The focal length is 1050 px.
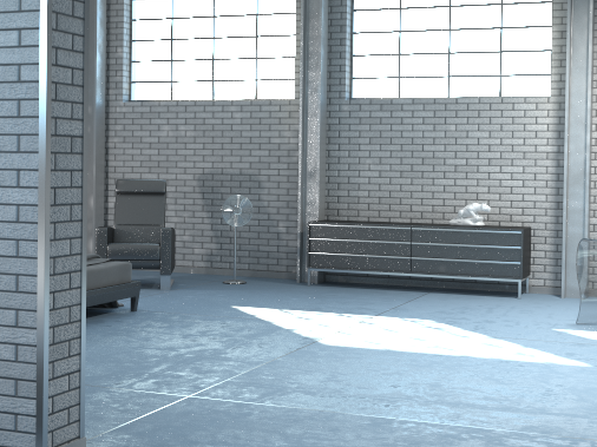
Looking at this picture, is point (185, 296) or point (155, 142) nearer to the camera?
point (185, 296)

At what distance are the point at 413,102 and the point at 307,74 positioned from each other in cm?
119

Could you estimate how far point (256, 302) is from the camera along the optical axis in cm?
968

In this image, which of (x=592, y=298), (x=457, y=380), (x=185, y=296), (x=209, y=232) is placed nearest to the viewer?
(x=457, y=380)

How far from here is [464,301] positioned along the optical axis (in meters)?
10.0

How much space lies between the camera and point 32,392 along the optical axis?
4291 millimetres

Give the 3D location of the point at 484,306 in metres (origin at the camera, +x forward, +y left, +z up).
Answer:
(9.71, -1.71, -0.76)

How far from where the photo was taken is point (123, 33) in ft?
40.6

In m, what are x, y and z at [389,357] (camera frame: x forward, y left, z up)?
(6.98, -0.61, -0.89)

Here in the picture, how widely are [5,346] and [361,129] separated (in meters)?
7.44

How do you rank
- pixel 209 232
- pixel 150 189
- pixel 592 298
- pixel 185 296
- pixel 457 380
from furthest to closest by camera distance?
pixel 209 232, pixel 150 189, pixel 185 296, pixel 592 298, pixel 457 380

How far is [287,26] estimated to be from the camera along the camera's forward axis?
11828 mm

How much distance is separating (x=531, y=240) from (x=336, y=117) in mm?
2476

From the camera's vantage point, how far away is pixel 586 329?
8.38 m

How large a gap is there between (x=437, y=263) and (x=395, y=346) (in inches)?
128

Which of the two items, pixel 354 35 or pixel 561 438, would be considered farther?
pixel 354 35

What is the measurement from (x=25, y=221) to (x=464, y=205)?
730 centimetres

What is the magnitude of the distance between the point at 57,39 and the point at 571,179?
23.4 feet

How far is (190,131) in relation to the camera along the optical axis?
39.7 feet

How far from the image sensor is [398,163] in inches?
442

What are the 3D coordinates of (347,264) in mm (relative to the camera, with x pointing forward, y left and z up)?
(10941, -510, -429)

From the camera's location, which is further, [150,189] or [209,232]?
[209,232]

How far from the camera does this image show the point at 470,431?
5080 millimetres
